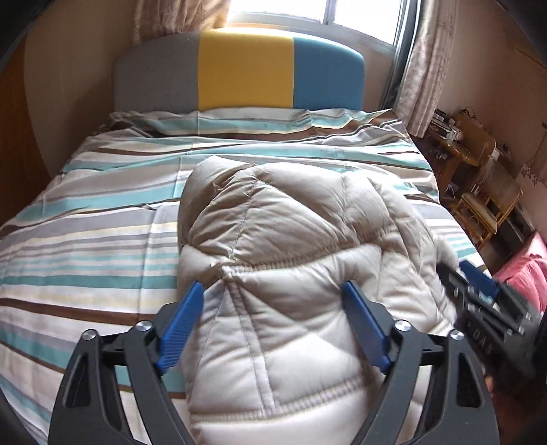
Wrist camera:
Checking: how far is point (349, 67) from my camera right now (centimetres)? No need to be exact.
That's 74 centimetres.

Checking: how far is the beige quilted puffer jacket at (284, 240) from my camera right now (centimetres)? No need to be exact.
That's 12 centimetres.

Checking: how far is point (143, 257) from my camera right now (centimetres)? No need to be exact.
That's 26 centimetres.

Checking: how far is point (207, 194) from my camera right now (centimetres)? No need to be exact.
That's 16 centimetres.

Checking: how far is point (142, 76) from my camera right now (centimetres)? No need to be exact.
That's 54 centimetres.

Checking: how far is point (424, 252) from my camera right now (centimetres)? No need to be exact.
That's 13 centimetres.

